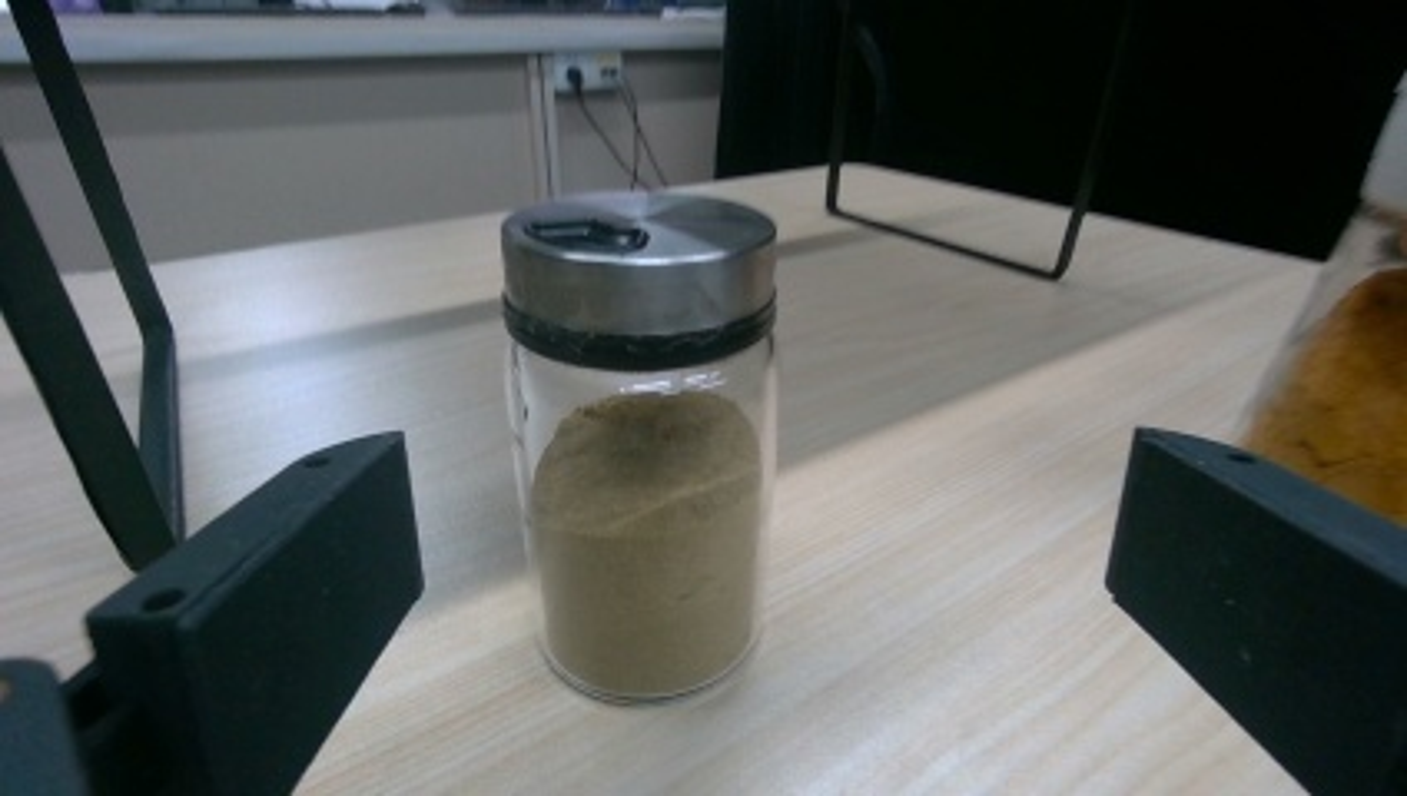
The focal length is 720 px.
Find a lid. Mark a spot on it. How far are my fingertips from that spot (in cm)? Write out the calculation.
Where the fingertips would meet: pixel (764, 446), depth ≈ 11.4 cm
Lid: pixel (638, 270), depth ≈ 15.2 cm
Forward = object depth − fingertip depth = 15.2 − 11.4 = 3.8 cm
Right of the fingertips ≈ -2.3 cm
Down from the fingertips ≈ -3.5 cm
Straight-line distance = √(forward² + right² + down²) = √(3.8² + (-2.3)² + (-3.5)²) = 5.7 cm
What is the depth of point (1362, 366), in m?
0.24
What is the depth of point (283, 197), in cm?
156.8
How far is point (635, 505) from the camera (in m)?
0.17
